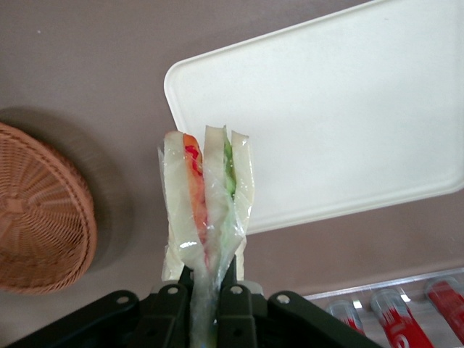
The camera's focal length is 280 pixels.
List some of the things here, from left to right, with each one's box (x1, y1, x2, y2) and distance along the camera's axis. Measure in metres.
1. brown wicker basket: [0, 123, 97, 294]; 0.458 m
2. white tray: [165, 0, 464, 233]; 0.368 m
3. clear plastic container: [304, 268, 464, 348]; 0.467 m
4. red soda can: [326, 300, 365, 334]; 0.475 m
5. red soda can: [370, 289, 434, 348]; 0.401 m
6. red soda can: [425, 277, 464, 343]; 0.436 m

